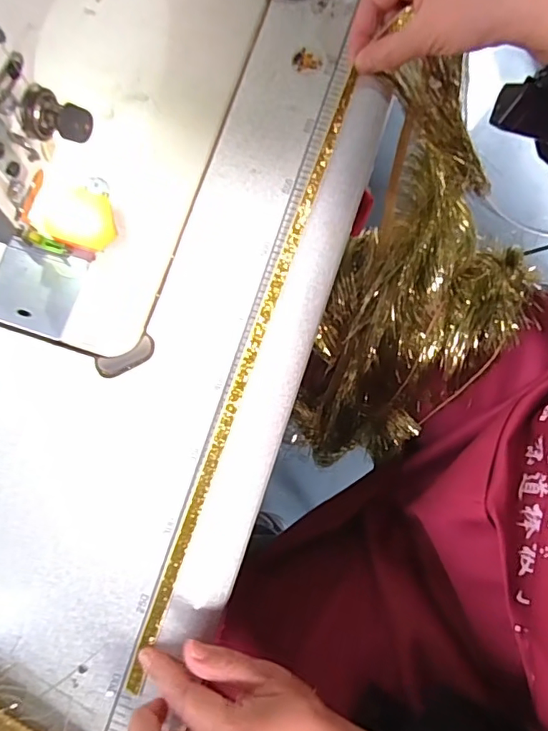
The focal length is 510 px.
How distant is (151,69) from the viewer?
40.2 centimetres

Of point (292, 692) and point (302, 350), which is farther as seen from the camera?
point (302, 350)

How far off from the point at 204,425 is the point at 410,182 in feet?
0.954

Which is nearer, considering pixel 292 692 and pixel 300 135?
pixel 292 692

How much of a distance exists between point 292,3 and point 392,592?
48.8cm

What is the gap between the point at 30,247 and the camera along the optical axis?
0.374 m

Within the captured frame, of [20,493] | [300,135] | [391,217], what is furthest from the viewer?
[391,217]

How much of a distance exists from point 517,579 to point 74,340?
354 mm

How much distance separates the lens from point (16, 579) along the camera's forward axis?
1.095 ft

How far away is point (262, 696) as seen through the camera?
0.970 feet

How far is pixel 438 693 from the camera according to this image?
38.6cm

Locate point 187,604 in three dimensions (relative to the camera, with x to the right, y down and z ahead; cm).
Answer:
(-5.6, 15.6, 33.1)

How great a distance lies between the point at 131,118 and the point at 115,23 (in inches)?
3.47

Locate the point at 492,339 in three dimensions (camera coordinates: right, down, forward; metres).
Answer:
(0.192, -0.023, 0.447)

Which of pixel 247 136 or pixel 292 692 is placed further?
pixel 247 136

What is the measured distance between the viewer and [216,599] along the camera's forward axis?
338 millimetres

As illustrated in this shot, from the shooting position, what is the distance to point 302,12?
40.2 cm

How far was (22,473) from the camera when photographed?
0.349 metres

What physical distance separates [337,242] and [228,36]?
0.194m

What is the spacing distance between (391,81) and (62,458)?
0.369 meters

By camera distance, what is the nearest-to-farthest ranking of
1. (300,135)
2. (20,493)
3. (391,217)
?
(20,493)
(300,135)
(391,217)

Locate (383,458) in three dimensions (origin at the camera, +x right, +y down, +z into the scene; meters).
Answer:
(0.116, 0.099, 0.538)

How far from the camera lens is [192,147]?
0.390m
